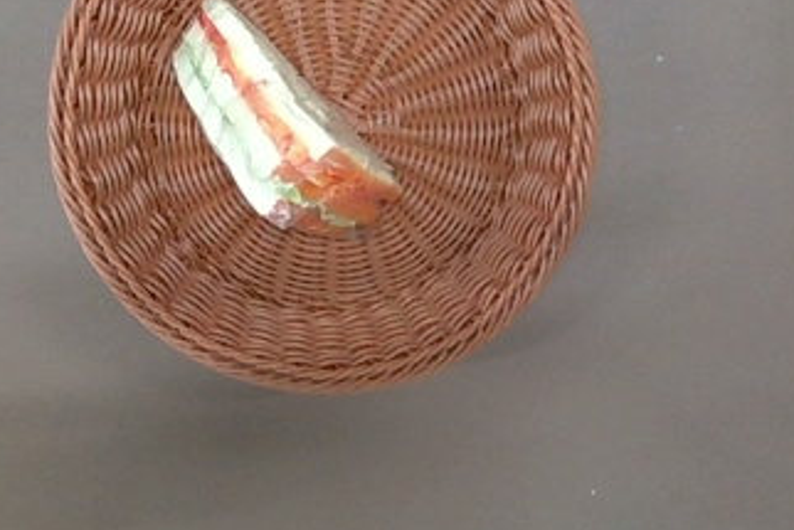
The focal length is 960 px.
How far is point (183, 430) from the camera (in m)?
0.608
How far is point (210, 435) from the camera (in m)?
0.608
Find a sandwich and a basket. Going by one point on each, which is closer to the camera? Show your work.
Sandwich: pixel (277, 122), depth ≈ 45.4 cm
Basket: pixel (454, 122), depth ≈ 54.6 cm
Comparison: 45.4 < 54.6
Closer to the camera: sandwich
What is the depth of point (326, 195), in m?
0.474
